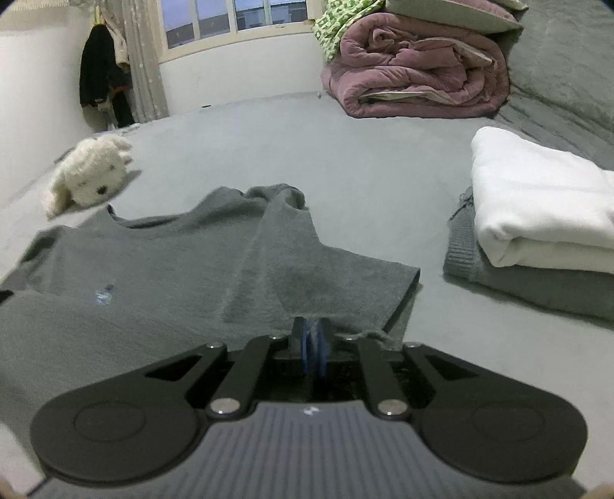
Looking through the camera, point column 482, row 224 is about 17.1 cm away.
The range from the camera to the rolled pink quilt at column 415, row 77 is 59.6 cm.
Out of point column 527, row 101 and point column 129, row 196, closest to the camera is point column 129, row 196.
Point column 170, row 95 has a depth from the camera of 201.9 cm.
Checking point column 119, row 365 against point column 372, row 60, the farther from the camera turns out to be point column 372, row 60.
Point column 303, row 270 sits 19.0 cm from the camera.
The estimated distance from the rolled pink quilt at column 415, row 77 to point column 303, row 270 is 67.8 cm.
